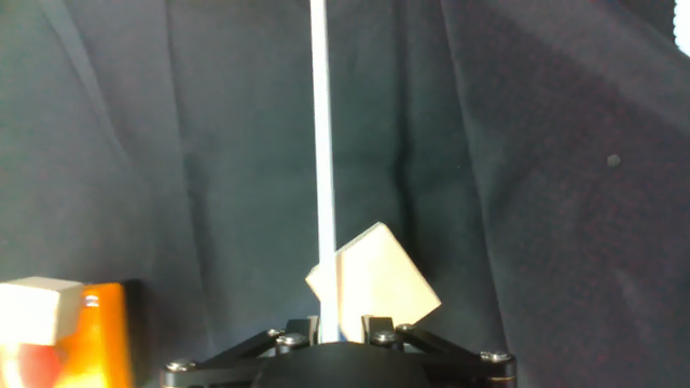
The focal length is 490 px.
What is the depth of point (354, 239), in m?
0.346
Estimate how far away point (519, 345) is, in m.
0.353
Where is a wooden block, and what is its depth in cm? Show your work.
Location: (384, 289)
Edge pixels: (340, 312), (411, 262)
Apparent span = √((411 − 340)² + (312 − 262)²) = 87 px
True span ≈ 5.3 cm
Depth = focal length × true span / apparent span = 490 × 5.3 / 87 = 29.9 cm
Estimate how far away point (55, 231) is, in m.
0.353
